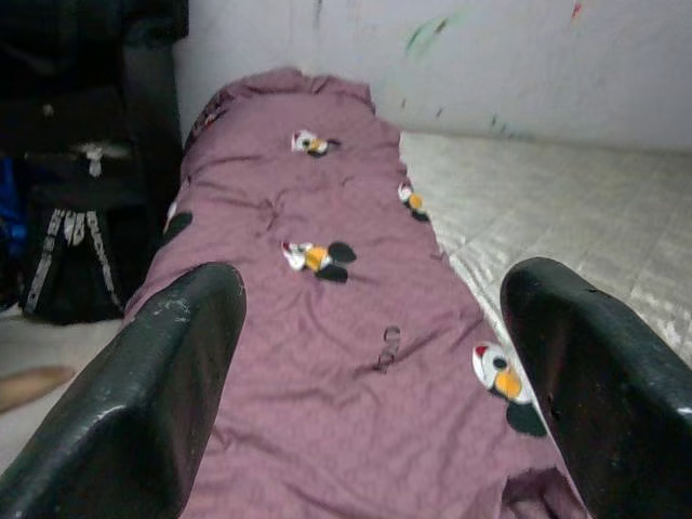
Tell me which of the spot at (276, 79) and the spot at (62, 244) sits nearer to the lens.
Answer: spot at (62, 244)
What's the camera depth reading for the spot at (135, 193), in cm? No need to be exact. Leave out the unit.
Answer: 100
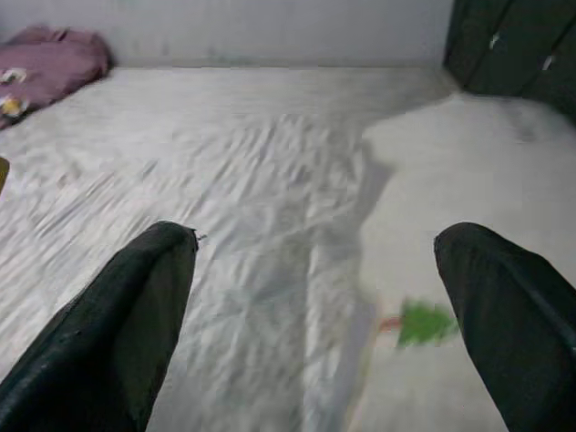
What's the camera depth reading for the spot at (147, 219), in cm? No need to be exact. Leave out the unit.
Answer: 61
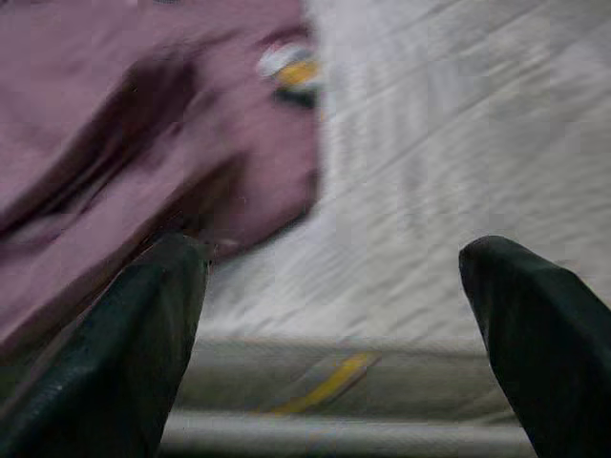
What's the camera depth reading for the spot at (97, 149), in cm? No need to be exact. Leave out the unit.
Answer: 27
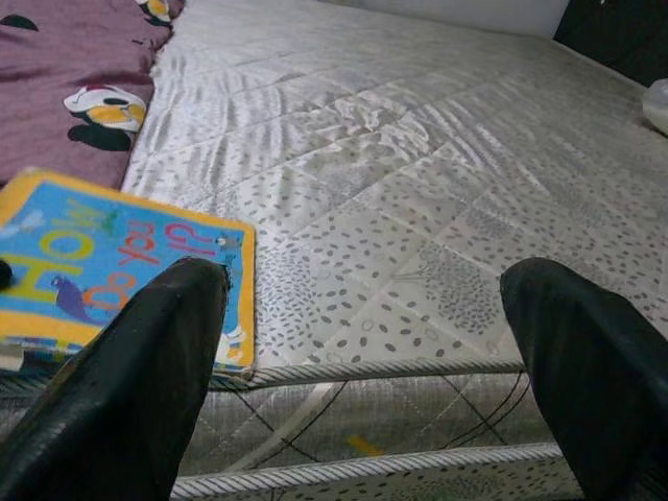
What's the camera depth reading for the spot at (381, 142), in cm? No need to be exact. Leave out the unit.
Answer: 58
